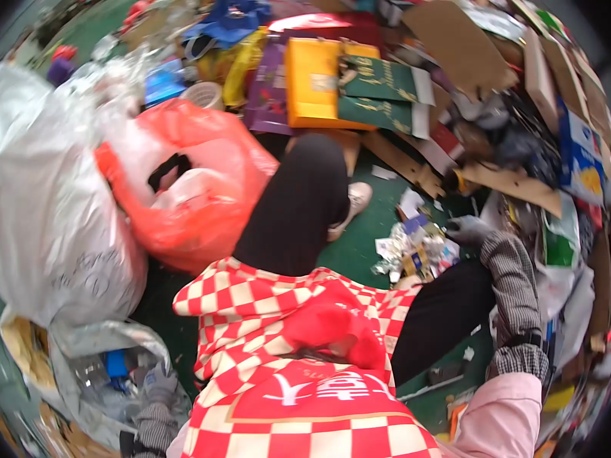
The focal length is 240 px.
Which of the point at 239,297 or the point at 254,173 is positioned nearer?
the point at 239,297

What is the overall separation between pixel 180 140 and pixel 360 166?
62.4cm

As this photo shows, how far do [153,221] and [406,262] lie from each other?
76.3 centimetres

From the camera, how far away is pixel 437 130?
30.94 inches

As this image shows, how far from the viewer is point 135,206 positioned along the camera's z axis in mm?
471

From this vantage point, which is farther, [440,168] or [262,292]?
[440,168]

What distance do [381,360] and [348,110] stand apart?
0.710m

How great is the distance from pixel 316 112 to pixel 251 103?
0.859 feet

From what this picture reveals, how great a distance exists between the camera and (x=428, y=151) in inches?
31.89

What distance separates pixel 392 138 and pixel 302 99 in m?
0.392

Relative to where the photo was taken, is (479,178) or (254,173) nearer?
(254,173)

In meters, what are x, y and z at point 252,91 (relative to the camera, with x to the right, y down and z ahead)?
(-0.194, -0.515, 0.752)

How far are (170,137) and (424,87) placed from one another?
92.7 centimetres

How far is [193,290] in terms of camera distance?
1.202 feet

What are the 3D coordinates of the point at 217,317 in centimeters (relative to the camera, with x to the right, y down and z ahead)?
(-14.4, 14.6, 34.8)

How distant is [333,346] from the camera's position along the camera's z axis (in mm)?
300

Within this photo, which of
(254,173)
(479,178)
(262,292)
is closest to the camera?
(262,292)

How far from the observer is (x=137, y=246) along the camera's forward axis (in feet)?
1.970

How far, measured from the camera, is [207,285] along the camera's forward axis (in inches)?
14.42

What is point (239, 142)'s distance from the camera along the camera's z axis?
0.508 meters

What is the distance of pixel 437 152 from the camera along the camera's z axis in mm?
795

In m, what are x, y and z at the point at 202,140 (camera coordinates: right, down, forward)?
(-0.278, -0.243, 0.562)

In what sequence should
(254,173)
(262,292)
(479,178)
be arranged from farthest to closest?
(479,178)
(254,173)
(262,292)
